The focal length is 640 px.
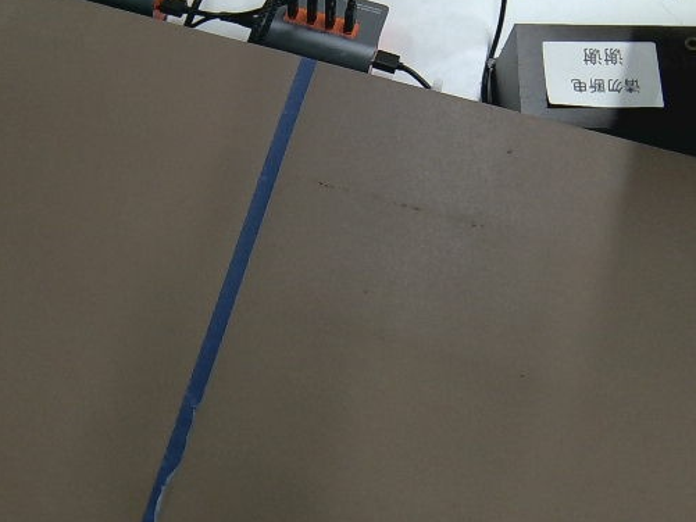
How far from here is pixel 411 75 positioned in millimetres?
509

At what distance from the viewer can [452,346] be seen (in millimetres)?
369

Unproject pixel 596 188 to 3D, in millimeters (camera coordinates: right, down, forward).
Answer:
(151, -44, 395)

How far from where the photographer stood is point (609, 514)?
350 millimetres

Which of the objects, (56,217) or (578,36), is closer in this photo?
(56,217)

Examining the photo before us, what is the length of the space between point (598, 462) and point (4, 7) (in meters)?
0.46

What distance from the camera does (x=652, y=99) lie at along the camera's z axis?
446 mm

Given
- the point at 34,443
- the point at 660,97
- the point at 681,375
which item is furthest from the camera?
the point at 660,97

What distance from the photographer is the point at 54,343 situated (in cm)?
36.1

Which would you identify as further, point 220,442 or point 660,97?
point 660,97

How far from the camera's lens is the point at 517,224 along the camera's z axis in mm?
388

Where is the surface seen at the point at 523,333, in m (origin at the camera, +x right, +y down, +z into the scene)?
(0.101, 0.042, 0.372)

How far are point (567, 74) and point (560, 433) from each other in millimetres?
244

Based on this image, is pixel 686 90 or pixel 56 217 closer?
pixel 56 217

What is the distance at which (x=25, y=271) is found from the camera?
37.0 centimetres

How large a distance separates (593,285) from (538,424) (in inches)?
3.47

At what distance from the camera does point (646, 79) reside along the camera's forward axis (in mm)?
449

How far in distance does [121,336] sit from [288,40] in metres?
0.26

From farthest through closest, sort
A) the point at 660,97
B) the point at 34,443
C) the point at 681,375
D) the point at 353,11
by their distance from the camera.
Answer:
the point at 353,11 → the point at 660,97 → the point at 681,375 → the point at 34,443

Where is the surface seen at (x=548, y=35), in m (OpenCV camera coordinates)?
(0.140, -0.158, 0.456)

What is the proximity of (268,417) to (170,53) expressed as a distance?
0.23 m

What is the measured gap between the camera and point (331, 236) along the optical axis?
1.253 ft
